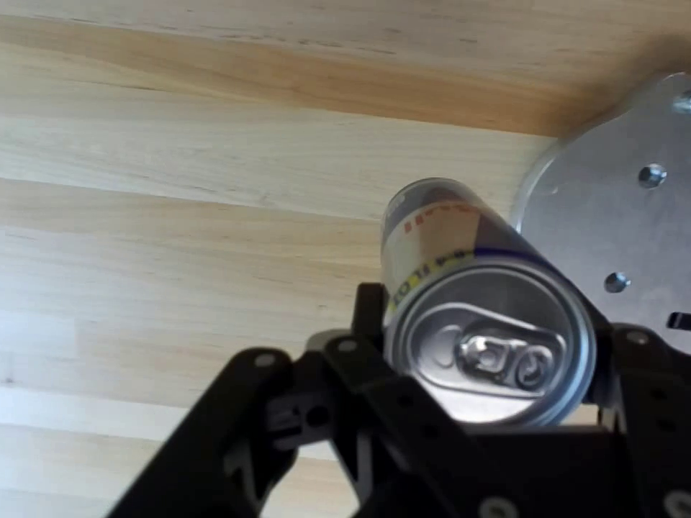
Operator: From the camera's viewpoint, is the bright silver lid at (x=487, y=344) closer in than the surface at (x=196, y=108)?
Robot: Yes
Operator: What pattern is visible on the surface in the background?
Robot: Wood grain in parallel strips
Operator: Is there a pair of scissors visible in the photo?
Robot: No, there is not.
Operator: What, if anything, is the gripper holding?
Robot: The gripper is holding a metal drink can.
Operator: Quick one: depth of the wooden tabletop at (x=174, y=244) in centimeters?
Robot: Depth: 36.8 cm.
